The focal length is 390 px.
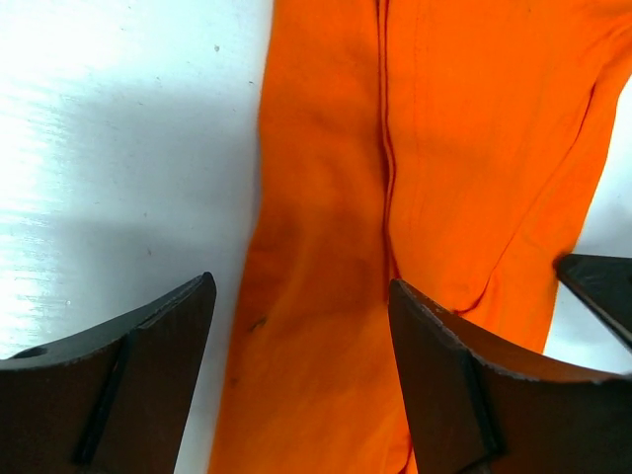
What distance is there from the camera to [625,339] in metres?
0.21

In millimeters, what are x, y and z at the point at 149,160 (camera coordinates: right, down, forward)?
(-57, -27, 133)

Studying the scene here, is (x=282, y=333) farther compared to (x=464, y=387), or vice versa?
(x=282, y=333)

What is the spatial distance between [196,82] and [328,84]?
0.169ft

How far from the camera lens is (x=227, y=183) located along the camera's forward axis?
14.7 cm

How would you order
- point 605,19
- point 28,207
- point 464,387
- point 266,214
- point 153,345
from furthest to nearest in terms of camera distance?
point 605,19
point 266,214
point 28,207
point 153,345
point 464,387

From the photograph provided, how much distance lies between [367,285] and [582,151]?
0.17 metres

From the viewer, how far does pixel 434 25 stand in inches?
6.60

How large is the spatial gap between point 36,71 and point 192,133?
47mm

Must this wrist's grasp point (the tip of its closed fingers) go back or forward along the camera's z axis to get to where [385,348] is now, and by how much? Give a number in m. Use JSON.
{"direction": "forward", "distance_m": 0.044}

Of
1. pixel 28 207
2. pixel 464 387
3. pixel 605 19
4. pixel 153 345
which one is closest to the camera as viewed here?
pixel 464 387

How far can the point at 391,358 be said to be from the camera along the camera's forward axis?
0.20m

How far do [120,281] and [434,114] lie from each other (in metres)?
0.15

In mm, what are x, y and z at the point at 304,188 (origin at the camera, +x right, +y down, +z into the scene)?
(-4, -21, 159)

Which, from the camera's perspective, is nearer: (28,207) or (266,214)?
(28,207)

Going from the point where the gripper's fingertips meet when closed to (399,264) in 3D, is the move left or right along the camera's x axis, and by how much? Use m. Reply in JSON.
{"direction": "right", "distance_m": 0.047}

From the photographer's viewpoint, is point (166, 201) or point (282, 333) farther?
point (282, 333)

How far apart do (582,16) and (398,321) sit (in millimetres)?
206

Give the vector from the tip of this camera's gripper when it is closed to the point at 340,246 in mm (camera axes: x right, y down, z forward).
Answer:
(17, -15, 19)

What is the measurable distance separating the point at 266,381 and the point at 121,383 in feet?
0.32

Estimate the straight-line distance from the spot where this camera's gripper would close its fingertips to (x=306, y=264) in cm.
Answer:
1.8

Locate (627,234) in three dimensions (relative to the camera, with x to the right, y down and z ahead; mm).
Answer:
(237, -4, 289)

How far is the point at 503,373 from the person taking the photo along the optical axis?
0.06 metres

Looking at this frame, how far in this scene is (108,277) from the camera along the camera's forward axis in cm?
13.5

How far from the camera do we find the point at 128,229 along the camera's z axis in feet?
0.44

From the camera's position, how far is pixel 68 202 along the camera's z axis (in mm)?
125

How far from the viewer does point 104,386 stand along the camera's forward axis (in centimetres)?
7.5
